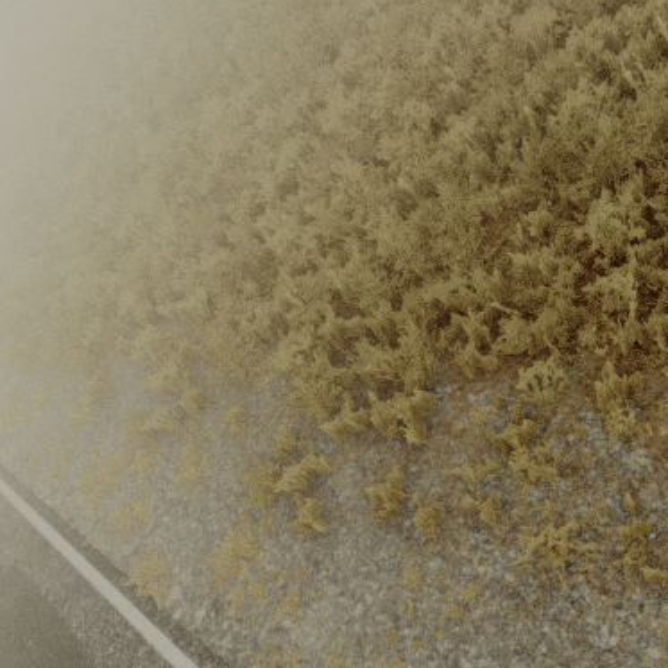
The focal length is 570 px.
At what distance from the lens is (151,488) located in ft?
23.8

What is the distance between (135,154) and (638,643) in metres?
12.3

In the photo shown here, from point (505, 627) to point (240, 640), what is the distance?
2.65 meters

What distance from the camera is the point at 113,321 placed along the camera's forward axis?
966 centimetres

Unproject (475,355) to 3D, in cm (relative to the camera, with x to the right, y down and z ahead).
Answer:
(126, 24, 528)

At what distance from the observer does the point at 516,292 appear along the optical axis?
18.5 ft

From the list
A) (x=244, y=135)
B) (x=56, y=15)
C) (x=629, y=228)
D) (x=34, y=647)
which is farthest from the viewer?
(x=56, y=15)

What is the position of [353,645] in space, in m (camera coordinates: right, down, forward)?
(0.17, 2.67, 4.55)

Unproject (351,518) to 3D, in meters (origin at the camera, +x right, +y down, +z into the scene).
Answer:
(0.16, 1.76, 5.20)

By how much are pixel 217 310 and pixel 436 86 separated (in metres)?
3.89

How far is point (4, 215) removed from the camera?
17.1m

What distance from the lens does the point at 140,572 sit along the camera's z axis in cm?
639

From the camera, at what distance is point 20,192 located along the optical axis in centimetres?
1730

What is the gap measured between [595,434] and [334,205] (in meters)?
4.33

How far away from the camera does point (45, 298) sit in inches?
471

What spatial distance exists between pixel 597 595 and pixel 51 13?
32.3 metres

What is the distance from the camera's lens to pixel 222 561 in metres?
5.75

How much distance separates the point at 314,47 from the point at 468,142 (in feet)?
14.2

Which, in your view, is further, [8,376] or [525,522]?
[8,376]

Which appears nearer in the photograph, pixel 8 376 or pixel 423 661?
pixel 423 661

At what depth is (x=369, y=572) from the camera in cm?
481

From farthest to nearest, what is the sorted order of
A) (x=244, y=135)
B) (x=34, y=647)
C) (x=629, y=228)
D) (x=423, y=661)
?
(x=244, y=135) → (x=34, y=647) → (x=629, y=228) → (x=423, y=661)

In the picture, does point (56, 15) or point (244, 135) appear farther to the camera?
point (56, 15)
